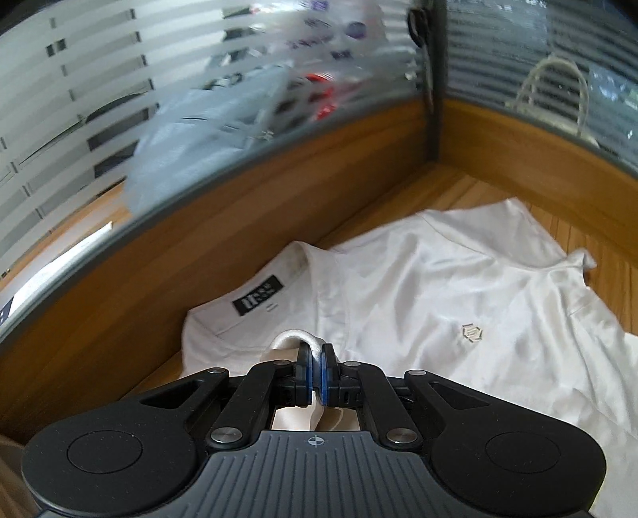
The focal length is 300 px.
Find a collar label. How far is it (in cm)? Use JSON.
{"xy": [257, 300], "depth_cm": 29.9}
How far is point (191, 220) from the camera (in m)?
0.23
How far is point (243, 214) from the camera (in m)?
0.27
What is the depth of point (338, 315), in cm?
27.8
